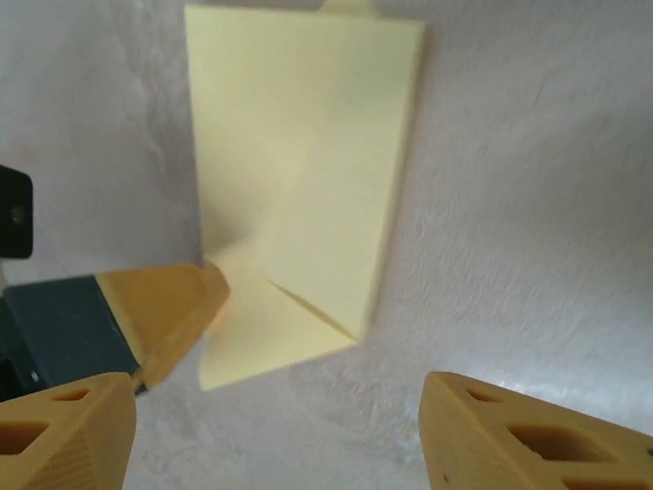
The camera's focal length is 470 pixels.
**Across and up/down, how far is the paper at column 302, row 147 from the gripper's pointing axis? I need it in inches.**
right: 0.3, up: 0.9

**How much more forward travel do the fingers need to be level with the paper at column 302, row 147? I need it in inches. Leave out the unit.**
3.6

